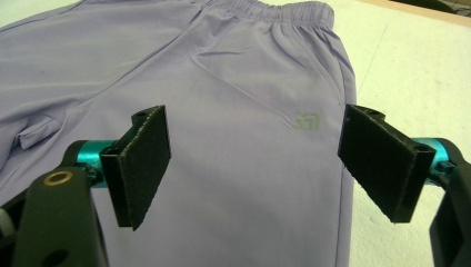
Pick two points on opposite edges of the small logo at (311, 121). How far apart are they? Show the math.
Physical size ≈ 1.9 cm
Edges: (297, 121), (320, 121)
Size in the image = 320 - 297 = 23 px
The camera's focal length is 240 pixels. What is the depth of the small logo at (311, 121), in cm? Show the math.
Distance = focal length × physical size / size in the image = 240 × 1.9 / 23 = 19.8 cm
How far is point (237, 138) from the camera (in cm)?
18.7
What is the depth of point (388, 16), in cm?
31.2
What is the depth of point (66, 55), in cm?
26.0
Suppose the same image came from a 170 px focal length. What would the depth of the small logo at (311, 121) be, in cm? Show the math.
Distance = focal length × physical size / size in the image = 170 × 1.9 / 23 = 14.0 cm
